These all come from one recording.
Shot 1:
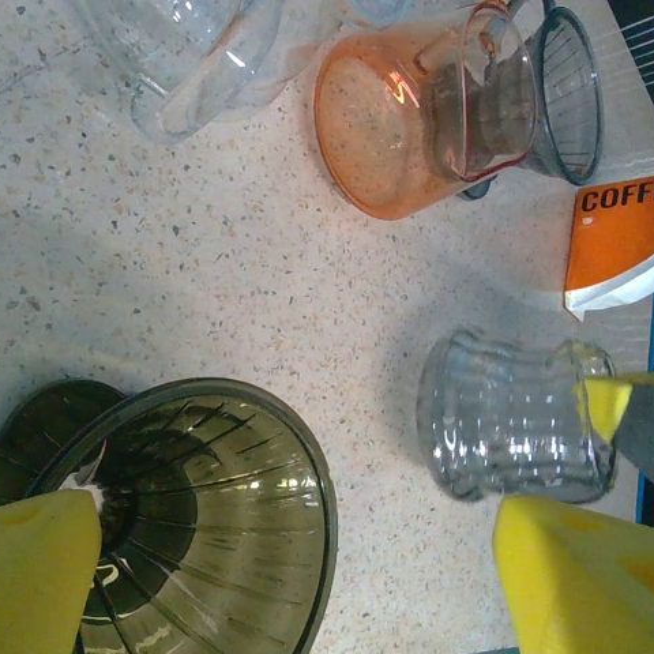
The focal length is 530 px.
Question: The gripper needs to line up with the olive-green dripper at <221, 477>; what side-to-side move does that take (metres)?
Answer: left by 0.025

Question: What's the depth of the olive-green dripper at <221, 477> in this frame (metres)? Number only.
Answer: 0.184

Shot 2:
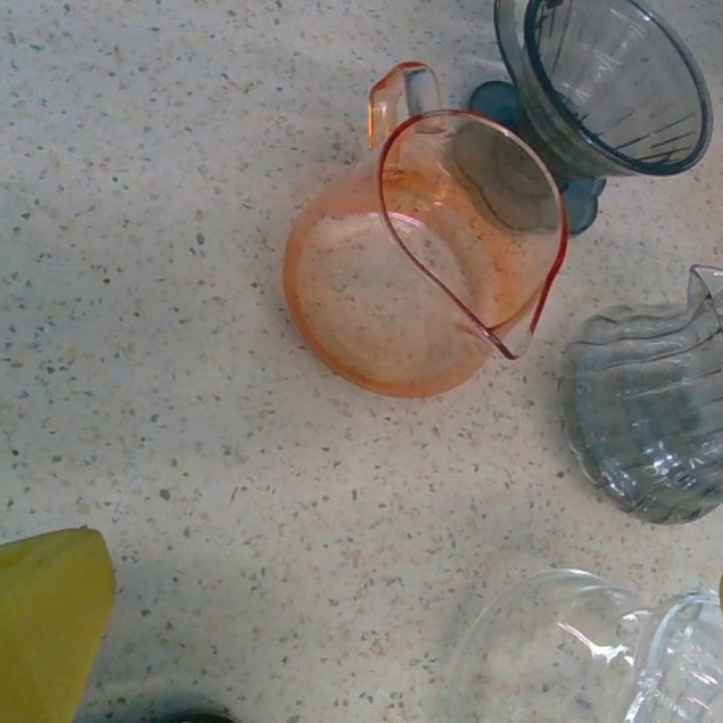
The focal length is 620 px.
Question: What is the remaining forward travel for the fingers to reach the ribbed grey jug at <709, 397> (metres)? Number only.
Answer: 0.134

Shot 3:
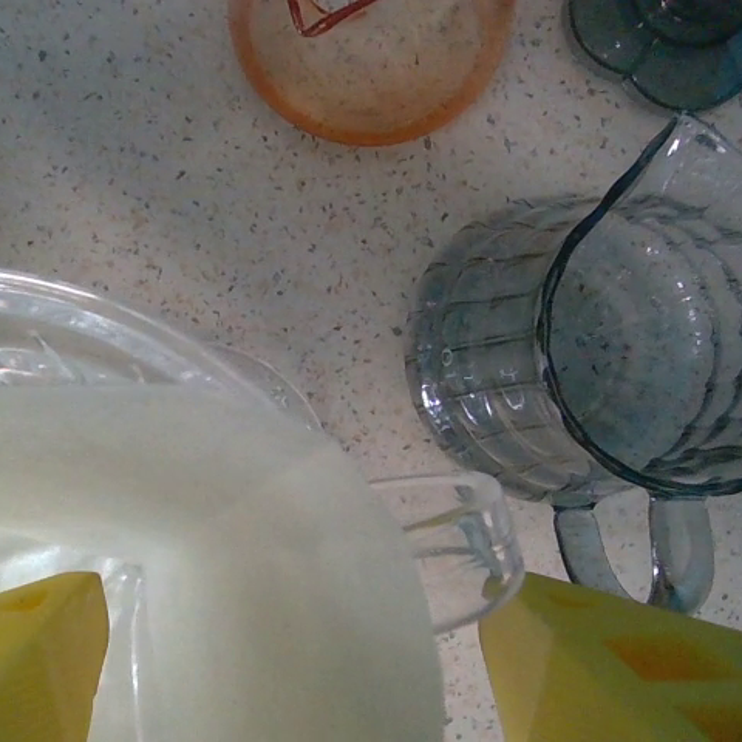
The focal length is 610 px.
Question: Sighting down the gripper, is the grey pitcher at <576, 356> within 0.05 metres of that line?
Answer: No.

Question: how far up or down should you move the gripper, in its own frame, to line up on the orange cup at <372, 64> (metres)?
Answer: up by 0.078

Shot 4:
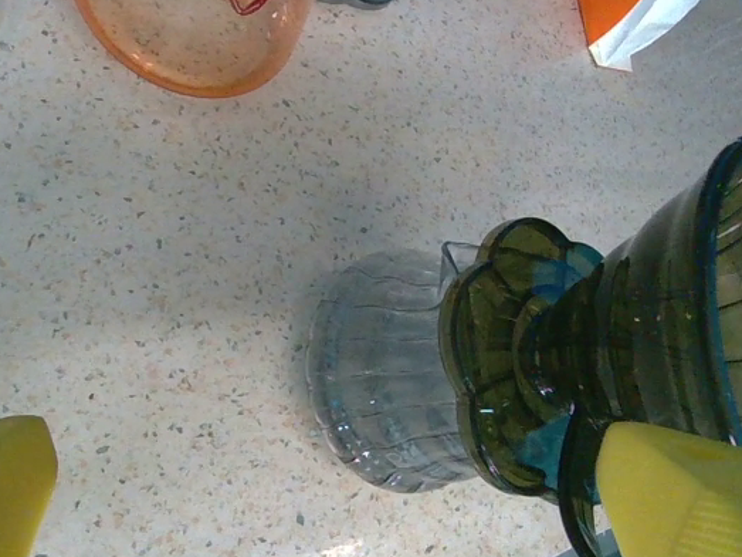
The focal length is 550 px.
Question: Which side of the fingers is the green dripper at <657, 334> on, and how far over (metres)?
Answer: right by 0.069

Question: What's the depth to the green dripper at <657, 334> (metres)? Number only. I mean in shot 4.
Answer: 0.114

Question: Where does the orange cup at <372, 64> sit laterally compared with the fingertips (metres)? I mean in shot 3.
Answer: right by 0.033

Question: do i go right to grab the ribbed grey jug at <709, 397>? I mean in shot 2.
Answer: Yes.

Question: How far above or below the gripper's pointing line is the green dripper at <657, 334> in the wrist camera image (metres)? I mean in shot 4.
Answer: up by 0.005

